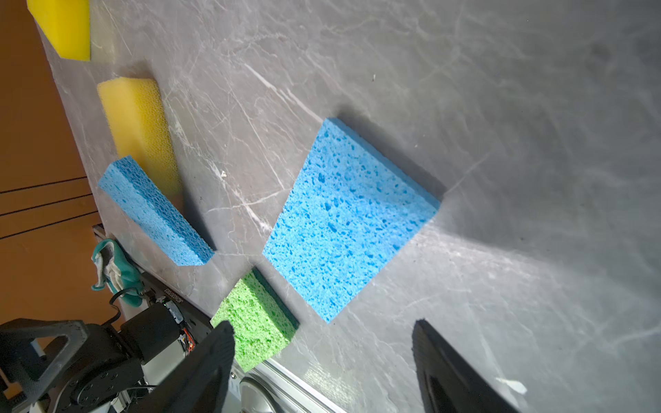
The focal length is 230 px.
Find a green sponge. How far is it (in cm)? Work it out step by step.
Location: (265, 323)
Edge pixels: (229, 293), (276, 353)
Apparent size = sqrt((276 - 229)**2 + (353 - 293)**2) = 76 px
Real size ~ 7.0 cm
Depth = focal length * real size / apparent size = 230 * 7.0 / 76 = 21.2 cm
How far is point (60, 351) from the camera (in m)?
0.193
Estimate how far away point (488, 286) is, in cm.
12.4
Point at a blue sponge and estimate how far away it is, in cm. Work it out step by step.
Location: (356, 208)
Edge pixels: (293, 188), (385, 263)
Apparent size = sqrt((385 - 293)**2 + (263 - 188)**2) = 119 px
Real size ~ 7.4 cm
Depth = focal length * real size / apparent size = 230 * 7.4 / 119 = 14.3 cm
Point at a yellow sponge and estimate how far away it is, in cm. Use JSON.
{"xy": [129, 96], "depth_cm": 21.3}
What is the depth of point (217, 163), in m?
0.214
